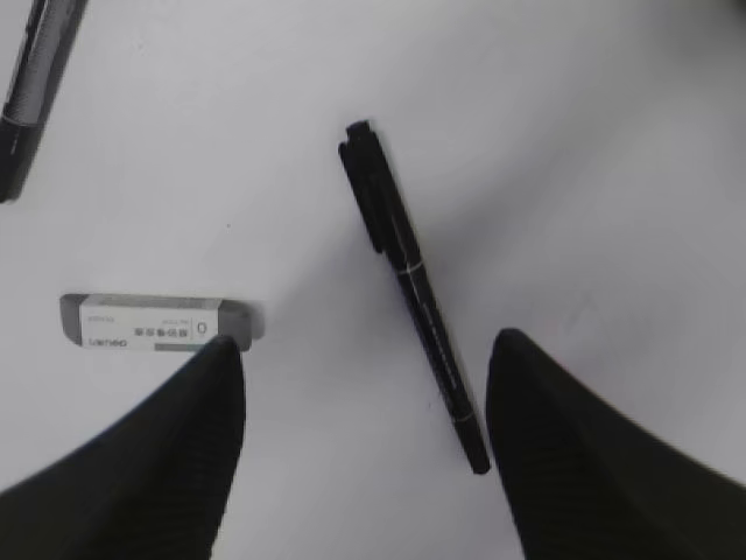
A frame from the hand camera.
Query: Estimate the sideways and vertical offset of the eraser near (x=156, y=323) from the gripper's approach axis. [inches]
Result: Move 2.7 in left and 1.0 in down.
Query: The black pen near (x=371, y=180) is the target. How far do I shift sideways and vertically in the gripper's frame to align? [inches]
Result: Move 0.1 in right and 0.9 in up.
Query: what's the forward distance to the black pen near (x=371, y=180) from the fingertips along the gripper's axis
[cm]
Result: Looks like 7.1 cm.
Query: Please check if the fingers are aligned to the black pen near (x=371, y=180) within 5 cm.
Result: Yes.
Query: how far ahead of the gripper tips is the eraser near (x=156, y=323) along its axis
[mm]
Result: Approx. 66 mm.
